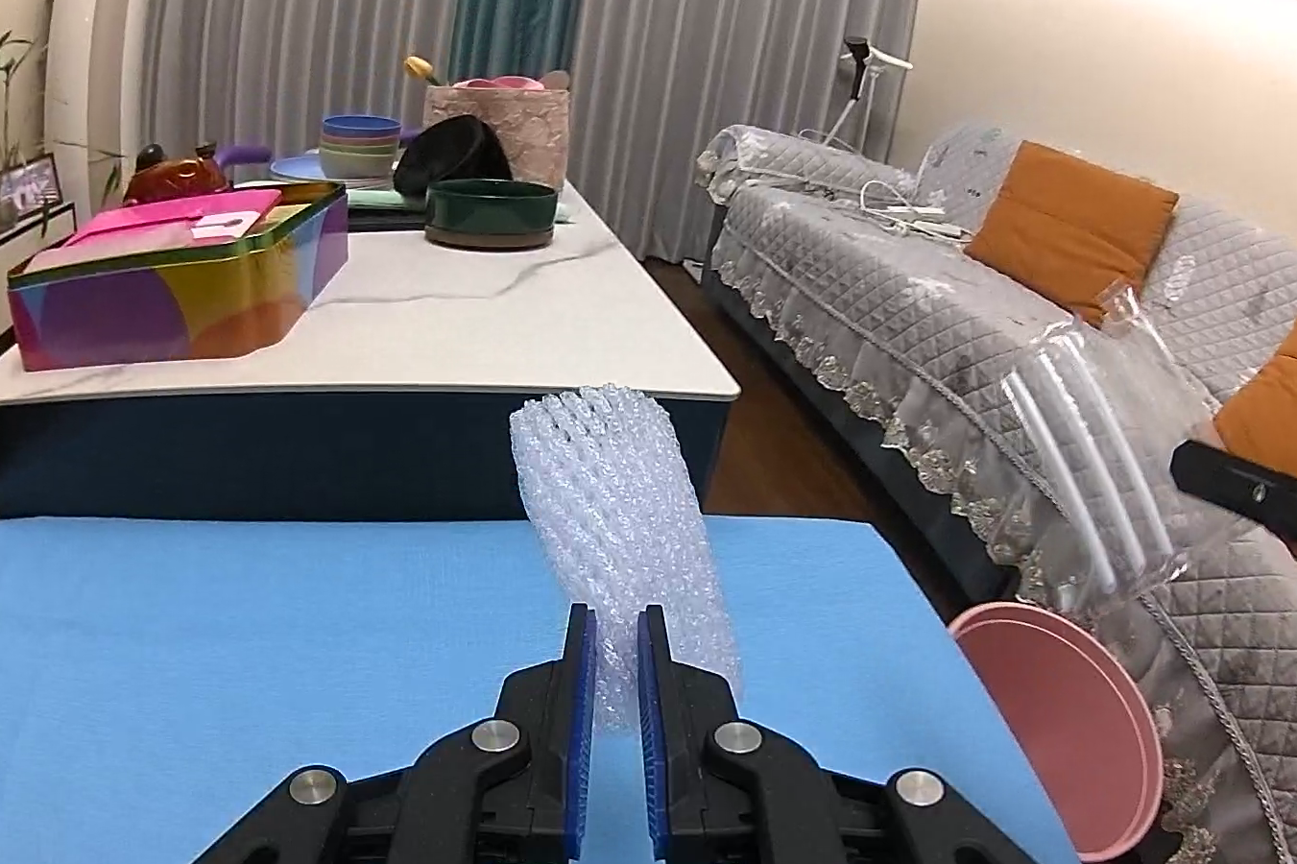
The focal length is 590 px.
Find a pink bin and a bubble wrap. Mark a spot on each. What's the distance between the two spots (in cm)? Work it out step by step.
Pink bin: pixel (1079, 717), depth ≈ 38.6 cm
Bubble wrap: pixel (610, 500), depth ≈ 14.7 cm
Gap in the image plane ≈ 47.7 cm
Depth gap = 38.6 − 14.7 = 23.9 cm
Total distance = √(gap in the image plane² + depth gap²) = √(47.7² + 23.9²) = 53.4 cm
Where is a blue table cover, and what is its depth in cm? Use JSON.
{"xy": [173, 660], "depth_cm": 23.7}
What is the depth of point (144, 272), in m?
0.26
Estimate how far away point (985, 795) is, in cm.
24.1
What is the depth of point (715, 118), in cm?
186.4
